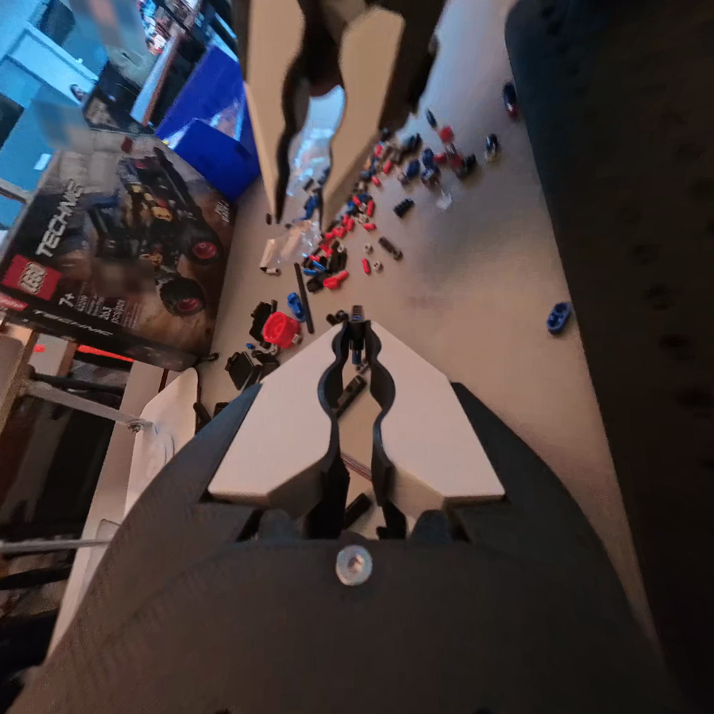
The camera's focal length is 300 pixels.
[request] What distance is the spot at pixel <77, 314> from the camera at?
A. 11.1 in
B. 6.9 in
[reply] A. 11.1 in
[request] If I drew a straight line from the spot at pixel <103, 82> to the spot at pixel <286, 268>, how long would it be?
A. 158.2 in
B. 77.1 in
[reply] A. 158.2 in
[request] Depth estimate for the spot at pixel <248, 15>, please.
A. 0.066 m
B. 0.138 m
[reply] B. 0.138 m
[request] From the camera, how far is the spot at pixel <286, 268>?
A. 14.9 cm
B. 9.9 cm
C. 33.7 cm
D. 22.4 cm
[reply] C. 33.7 cm
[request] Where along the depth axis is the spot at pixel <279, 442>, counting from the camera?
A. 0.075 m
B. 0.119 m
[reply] A. 0.075 m
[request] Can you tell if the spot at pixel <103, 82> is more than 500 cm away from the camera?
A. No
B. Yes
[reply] A. No
